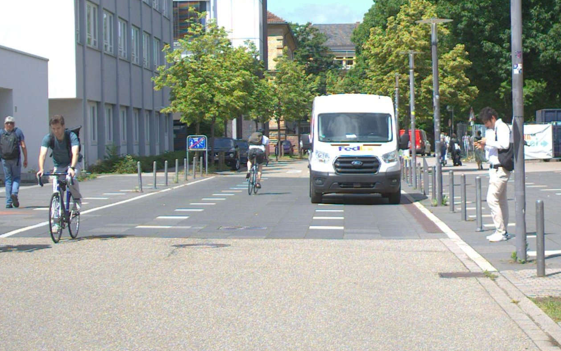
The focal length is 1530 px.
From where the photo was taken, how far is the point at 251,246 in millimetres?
19939

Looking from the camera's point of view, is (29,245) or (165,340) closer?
(165,340)

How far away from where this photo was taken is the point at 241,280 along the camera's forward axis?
15.4 meters

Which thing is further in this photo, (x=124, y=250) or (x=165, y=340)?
(x=124, y=250)

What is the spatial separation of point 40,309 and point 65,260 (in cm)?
496

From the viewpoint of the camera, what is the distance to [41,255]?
1817 cm

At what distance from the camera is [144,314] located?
12582 mm

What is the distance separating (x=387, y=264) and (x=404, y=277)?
58.0 inches

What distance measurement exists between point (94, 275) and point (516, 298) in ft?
14.9

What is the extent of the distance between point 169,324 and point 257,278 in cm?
376

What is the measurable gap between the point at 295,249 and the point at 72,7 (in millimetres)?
44351

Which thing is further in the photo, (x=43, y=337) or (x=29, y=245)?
(x=29, y=245)

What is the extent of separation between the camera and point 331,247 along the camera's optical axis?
1994cm

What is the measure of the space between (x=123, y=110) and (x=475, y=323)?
61.1 metres

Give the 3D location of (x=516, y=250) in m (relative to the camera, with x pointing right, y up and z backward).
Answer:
(2.93, -0.92, -18.97)

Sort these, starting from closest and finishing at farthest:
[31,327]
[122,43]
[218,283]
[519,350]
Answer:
1. [519,350]
2. [31,327]
3. [218,283]
4. [122,43]

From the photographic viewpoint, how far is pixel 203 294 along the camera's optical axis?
14.1 metres

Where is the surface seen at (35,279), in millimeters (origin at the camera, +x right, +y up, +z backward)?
(-2451, -1035, -15428)

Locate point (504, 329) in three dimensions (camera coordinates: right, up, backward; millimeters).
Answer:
(1714, -1173, -11711)

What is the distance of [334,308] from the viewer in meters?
13.1

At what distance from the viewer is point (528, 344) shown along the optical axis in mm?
10829

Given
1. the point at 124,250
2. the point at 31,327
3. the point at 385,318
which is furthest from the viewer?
the point at 124,250

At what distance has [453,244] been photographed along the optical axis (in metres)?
20.1
